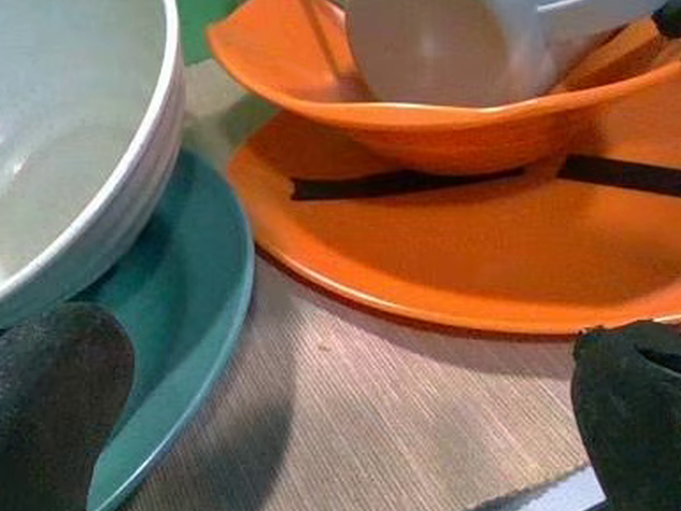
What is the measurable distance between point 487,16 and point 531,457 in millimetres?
121

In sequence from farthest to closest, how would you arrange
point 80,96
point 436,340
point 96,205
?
1. point 80,96
2. point 436,340
3. point 96,205

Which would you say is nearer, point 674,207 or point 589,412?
point 589,412

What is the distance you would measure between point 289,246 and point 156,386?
0.222ft

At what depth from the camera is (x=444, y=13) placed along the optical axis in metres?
0.219

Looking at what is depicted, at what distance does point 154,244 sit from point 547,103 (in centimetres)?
13.2

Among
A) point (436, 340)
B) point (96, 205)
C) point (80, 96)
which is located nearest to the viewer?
point (96, 205)

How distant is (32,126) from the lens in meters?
0.273

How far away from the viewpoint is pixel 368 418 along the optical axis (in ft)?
0.639

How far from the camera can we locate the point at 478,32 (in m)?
0.214

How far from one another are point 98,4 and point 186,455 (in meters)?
0.155

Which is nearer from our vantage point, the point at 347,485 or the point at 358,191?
the point at 347,485

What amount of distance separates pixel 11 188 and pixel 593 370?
0.241 meters

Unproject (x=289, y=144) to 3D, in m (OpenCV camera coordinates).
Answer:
(-0.021, -0.044, 0.291)

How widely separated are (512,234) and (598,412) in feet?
0.492

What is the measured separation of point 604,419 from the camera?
91 millimetres

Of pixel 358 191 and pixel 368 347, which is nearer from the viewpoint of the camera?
pixel 368 347

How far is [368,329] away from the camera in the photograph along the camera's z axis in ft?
0.715

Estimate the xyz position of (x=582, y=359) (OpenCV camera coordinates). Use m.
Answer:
(0.032, 0.014, 0.098)

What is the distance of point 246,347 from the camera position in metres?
0.221

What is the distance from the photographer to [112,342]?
0.091 meters

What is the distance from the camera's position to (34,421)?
0.222 ft

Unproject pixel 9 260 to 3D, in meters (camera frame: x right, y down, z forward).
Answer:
(-0.119, 0.002, 0.252)
